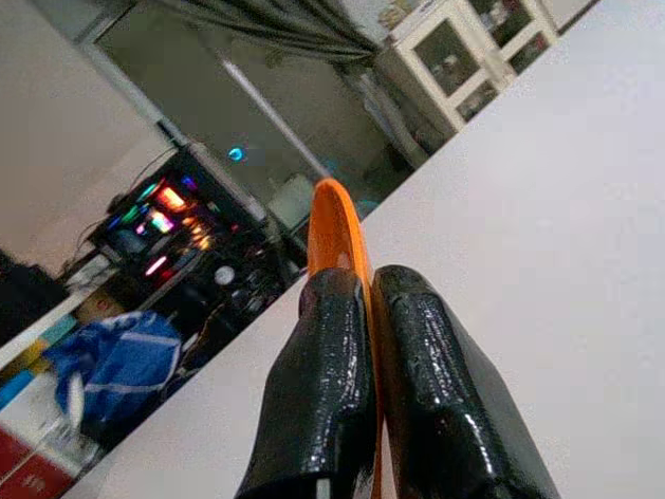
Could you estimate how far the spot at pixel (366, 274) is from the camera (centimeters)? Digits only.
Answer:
10.1
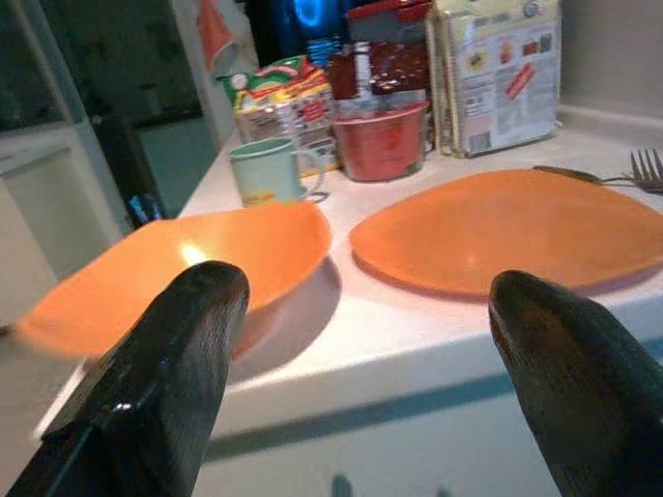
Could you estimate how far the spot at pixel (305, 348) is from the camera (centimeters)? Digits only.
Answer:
27.1
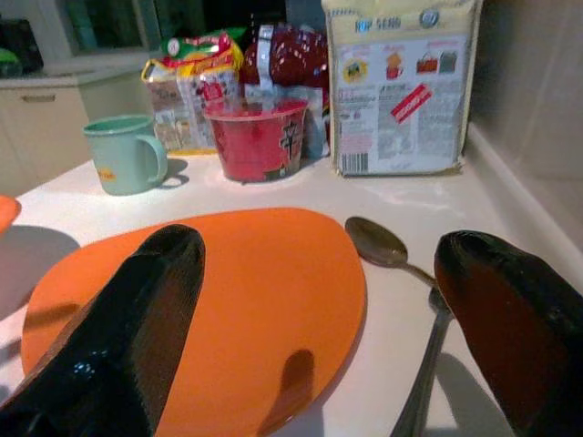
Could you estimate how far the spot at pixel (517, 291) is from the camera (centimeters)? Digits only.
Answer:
7.0
